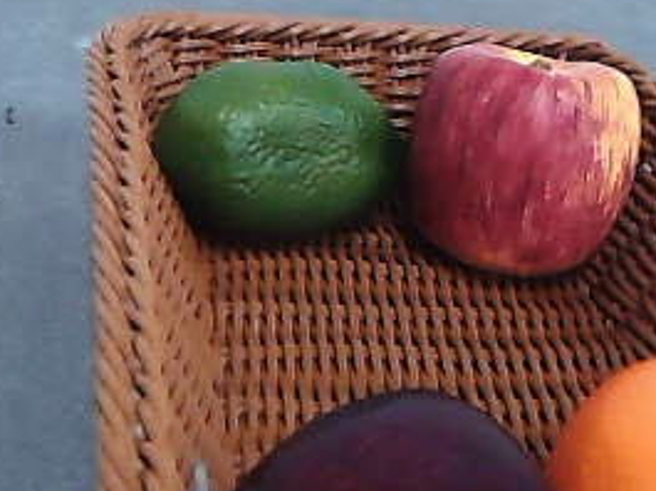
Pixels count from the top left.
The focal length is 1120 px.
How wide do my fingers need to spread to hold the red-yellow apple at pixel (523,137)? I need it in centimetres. 6.6
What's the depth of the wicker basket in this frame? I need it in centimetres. 33.1
